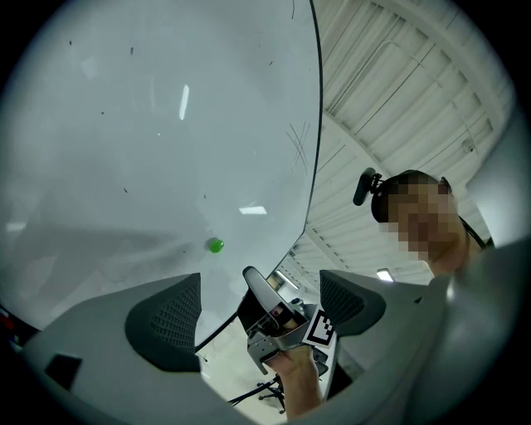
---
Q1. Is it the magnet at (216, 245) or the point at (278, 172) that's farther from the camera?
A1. The point at (278, 172).

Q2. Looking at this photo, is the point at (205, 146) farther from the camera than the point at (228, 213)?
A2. No.

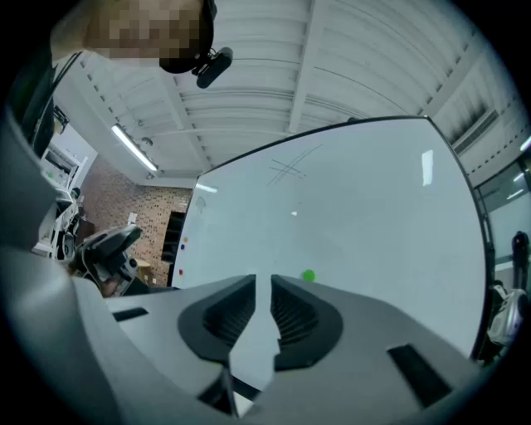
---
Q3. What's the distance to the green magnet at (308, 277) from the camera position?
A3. 261 mm.

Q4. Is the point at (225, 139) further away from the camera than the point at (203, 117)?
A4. Yes.

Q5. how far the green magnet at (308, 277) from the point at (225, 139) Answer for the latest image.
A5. 2144 mm.

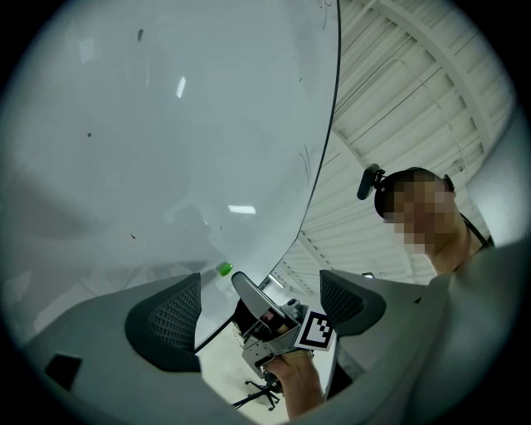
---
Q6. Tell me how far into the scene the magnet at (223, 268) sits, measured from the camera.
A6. 223 mm.

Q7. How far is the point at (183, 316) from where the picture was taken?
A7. 73 mm.

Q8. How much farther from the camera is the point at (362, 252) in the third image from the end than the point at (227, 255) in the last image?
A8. 1816 mm.

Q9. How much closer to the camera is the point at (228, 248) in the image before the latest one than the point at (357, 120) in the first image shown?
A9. 598 mm.

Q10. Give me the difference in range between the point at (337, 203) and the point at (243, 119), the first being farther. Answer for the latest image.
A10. 1716 mm.

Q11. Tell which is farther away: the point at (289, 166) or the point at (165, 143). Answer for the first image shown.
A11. The point at (289, 166).

